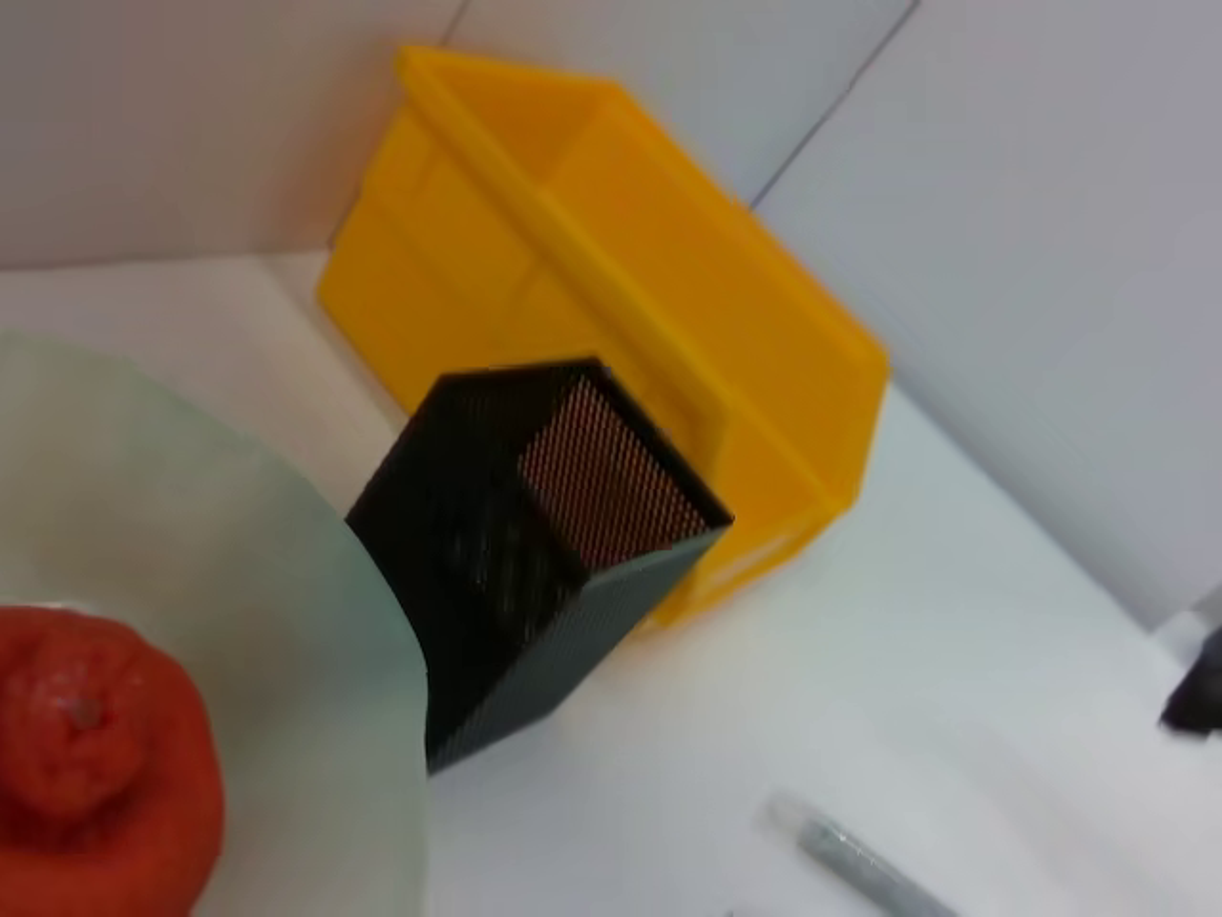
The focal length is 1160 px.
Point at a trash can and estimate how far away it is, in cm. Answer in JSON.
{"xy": [631, 230], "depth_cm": 52.8}
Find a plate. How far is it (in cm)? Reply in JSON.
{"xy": [325, 631], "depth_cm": 32.0}
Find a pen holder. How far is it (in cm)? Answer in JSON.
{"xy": [535, 543], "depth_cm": 30.3}
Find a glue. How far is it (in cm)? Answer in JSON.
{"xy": [860, 872], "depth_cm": 43.1}
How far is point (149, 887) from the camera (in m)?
0.248
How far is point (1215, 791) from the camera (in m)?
0.638
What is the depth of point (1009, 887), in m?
0.483
